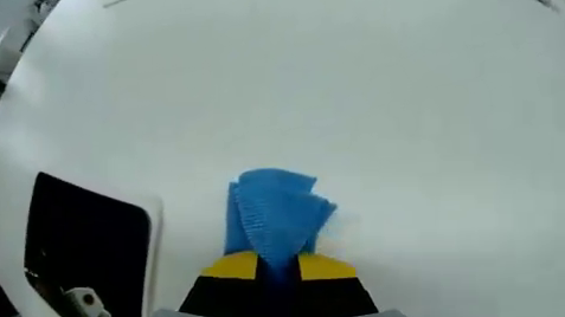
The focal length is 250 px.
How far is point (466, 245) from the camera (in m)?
0.127
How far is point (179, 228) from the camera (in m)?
0.174
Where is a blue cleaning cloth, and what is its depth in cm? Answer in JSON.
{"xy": [276, 217], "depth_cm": 10.3}
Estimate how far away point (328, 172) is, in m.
0.170
